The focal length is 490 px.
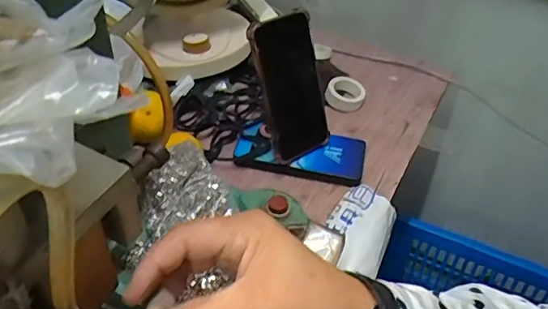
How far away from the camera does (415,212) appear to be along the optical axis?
4.078ft

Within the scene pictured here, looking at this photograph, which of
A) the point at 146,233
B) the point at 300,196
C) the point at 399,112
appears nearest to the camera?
the point at 146,233

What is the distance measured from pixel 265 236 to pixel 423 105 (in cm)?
53.0

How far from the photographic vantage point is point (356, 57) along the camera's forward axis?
0.799m

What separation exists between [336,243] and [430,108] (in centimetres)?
35.4

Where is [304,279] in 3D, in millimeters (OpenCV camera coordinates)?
(15, 61, 242)

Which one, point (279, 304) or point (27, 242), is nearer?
point (27, 242)

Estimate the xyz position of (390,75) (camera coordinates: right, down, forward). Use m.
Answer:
(0.182, -0.124, 0.772)

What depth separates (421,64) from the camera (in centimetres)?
78.8

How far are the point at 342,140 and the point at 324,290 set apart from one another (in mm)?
403

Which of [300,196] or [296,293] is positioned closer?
[296,293]

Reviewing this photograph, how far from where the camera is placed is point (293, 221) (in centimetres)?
47.3

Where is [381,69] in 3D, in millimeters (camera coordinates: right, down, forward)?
(169, -134, 777)

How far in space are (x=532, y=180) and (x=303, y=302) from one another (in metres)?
0.989

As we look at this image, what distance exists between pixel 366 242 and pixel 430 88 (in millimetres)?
312

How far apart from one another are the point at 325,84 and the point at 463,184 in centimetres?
55.3

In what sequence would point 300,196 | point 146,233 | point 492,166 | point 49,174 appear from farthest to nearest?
point 492,166 → point 300,196 → point 146,233 → point 49,174

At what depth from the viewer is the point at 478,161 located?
3.298 feet

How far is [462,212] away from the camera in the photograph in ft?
3.984

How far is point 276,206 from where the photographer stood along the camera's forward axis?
1.533ft

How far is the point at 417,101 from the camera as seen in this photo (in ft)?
2.388

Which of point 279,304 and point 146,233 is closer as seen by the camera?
point 279,304

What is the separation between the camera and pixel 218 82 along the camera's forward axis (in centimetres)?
68.9
